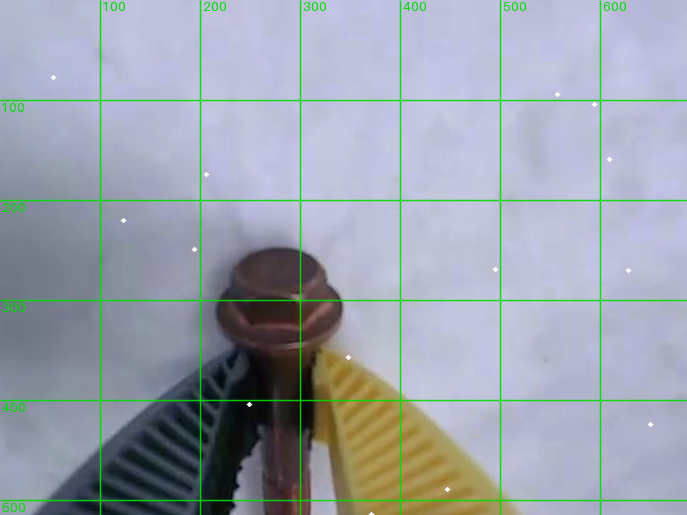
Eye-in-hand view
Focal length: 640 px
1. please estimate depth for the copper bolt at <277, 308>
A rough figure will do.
102 millimetres
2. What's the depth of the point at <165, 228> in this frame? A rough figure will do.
101 millimetres
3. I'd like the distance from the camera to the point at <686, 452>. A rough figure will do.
134 millimetres
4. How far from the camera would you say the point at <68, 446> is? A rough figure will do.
123 millimetres
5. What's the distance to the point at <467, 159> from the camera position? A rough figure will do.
99 millimetres
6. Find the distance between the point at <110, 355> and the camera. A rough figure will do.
113 millimetres
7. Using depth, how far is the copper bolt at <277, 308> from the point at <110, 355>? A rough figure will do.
35 millimetres
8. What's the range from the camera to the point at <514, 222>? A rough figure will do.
105 millimetres
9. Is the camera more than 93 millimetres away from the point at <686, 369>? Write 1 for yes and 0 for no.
1
